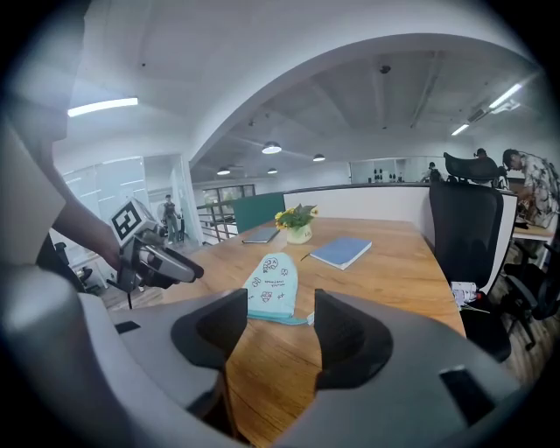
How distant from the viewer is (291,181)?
5.677 meters

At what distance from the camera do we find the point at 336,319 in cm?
6.3

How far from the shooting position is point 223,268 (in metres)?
0.459

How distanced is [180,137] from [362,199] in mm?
3696

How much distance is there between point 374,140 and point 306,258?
233.57 inches

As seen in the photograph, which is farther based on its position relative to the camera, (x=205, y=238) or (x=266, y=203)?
(x=205, y=238)

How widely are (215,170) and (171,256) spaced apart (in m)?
5.684

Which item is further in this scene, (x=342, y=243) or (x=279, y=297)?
(x=342, y=243)

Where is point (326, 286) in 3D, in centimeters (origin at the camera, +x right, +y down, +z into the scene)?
(11.5, 15.8, 30.8)

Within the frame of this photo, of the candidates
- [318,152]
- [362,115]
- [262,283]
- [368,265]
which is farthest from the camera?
[318,152]

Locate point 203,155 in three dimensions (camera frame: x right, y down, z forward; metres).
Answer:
(-1.757, -1.558, 2.507)

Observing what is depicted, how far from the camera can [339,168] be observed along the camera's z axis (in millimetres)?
4967

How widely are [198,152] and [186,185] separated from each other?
83.5 cm

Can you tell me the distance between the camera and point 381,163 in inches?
170.54

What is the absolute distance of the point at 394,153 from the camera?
3.656 m

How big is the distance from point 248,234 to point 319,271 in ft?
1.889

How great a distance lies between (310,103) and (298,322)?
4.229 meters

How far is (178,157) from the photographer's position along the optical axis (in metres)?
2.434

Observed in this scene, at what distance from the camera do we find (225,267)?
0.465 m

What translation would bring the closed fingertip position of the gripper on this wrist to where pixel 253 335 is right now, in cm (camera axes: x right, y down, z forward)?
(-4.7, 15.7, 9.6)

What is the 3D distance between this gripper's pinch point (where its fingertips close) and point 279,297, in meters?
0.195

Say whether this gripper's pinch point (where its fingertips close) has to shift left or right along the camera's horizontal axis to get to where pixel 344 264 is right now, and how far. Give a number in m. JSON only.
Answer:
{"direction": "right", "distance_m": 0.196}

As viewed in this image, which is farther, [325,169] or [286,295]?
[325,169]

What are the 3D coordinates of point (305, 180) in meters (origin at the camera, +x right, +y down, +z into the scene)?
(1.058, -1.929, 5.568)

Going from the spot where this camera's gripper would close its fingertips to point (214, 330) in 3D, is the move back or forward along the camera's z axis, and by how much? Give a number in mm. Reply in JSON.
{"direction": "back", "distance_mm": 51}

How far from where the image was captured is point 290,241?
0.602 m

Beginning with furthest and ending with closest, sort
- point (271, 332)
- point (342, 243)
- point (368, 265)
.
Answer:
point (342, 243), point (368, 265), point (271, 332)
